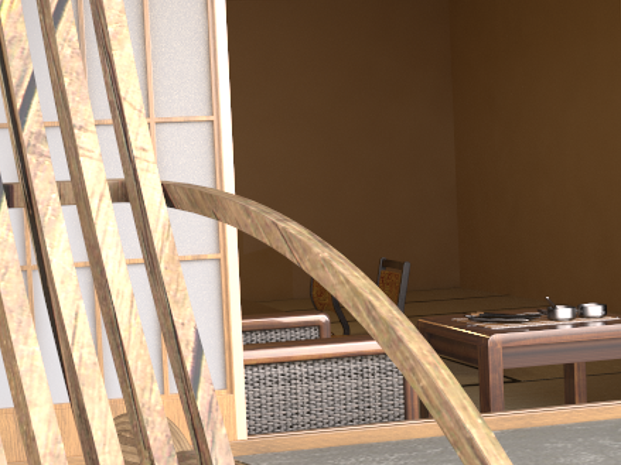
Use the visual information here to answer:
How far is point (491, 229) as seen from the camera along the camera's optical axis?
33.7ft

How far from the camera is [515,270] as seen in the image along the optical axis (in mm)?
9891

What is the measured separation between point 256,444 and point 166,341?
4.61 feet

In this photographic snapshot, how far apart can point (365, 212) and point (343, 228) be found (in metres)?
0.24

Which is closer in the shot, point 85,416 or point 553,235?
point 85,416

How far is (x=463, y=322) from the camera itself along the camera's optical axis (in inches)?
148

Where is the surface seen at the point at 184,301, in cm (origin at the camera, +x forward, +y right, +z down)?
(126, -13, 7)

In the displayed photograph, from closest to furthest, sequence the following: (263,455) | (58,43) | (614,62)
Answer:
(58,43) → (263,455) → (614,62)

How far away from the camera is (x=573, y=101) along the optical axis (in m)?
8.87

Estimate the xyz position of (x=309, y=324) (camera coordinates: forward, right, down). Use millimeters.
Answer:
(3956, -5, 290)

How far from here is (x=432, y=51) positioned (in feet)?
35.6

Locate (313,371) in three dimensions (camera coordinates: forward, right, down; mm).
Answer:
(3180, 7, 352)

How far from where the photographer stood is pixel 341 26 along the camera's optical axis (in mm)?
10614

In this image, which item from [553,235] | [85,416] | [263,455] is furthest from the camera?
[553,235]

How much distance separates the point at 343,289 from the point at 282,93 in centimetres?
942

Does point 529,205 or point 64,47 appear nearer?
point 64,47

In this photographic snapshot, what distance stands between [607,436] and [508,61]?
7421 millimetres

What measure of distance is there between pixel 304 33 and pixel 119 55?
9.34 meters

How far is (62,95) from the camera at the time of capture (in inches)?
49.4

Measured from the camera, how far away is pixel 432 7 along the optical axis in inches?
427

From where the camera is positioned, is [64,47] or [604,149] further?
[604,149]

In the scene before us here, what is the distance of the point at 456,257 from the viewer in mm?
10949

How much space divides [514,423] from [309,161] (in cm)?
785
